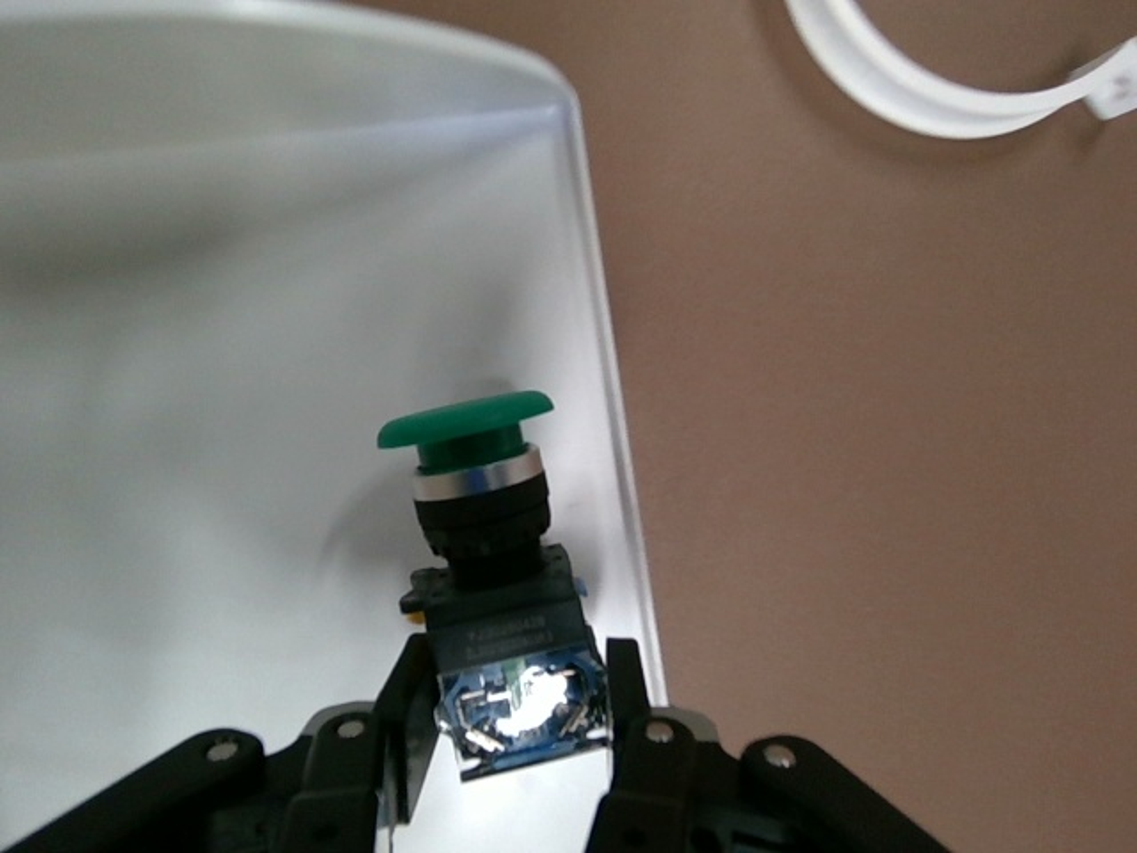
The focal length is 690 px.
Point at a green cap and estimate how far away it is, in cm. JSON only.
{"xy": [471, 434], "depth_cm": 14.6}
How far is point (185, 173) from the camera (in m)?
0.176
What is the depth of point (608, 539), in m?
0.200
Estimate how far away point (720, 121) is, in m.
0.267
